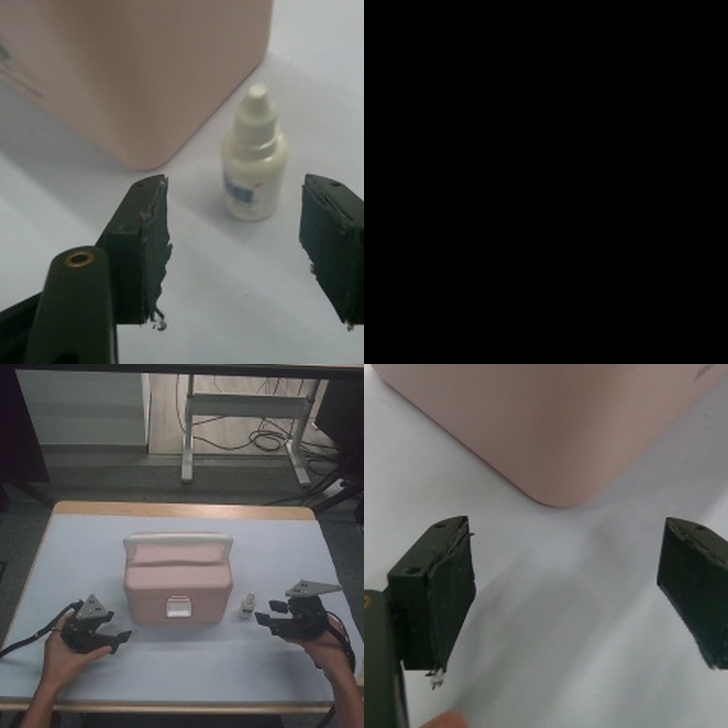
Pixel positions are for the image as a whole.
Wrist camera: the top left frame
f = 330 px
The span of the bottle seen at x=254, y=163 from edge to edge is 2.9 centimetres.
